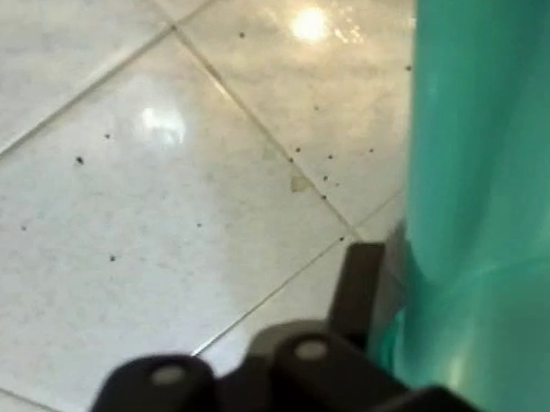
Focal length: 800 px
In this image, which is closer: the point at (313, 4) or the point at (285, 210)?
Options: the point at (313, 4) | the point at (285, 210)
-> the point at (313, 4)
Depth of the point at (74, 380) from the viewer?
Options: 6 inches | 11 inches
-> 11 inches
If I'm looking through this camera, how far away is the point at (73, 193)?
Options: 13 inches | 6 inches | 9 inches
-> 9 inches
